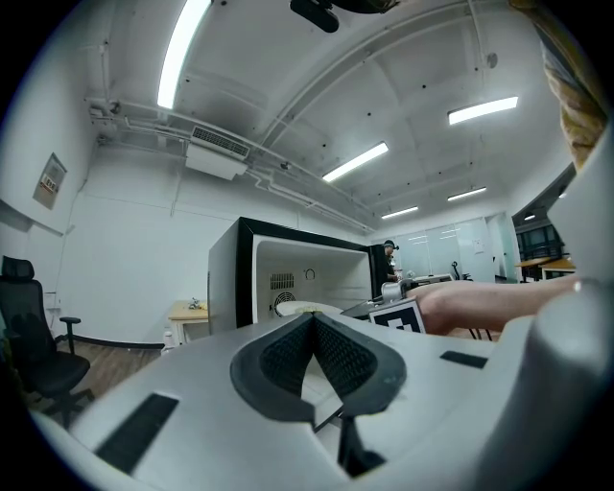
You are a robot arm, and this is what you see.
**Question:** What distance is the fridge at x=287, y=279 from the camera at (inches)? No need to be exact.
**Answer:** 18 inches.

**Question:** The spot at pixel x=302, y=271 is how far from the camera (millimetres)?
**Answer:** 504 millimetres.

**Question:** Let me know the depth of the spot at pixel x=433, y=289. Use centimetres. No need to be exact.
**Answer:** 12 centimetres.

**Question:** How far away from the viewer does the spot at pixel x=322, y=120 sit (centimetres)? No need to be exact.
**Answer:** 199 centimetres.

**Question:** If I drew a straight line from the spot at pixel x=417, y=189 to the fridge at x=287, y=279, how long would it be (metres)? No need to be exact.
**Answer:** 5.10 metres.

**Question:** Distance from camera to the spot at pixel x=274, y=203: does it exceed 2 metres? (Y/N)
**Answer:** Y.

